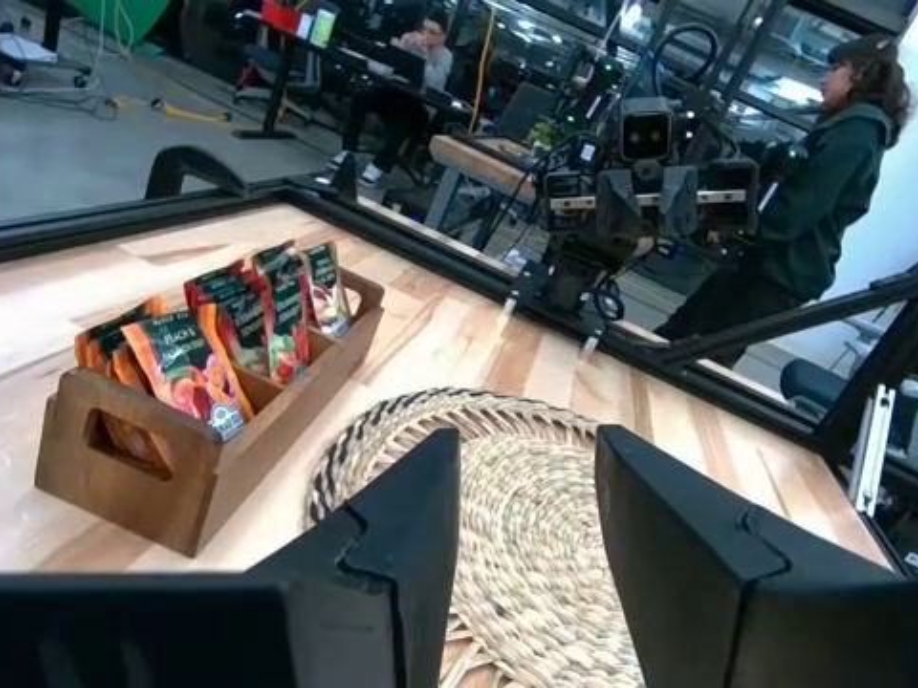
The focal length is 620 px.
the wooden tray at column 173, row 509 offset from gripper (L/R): left 5.5 in
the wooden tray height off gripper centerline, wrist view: down 3.8 in
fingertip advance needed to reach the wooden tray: 4.9 in
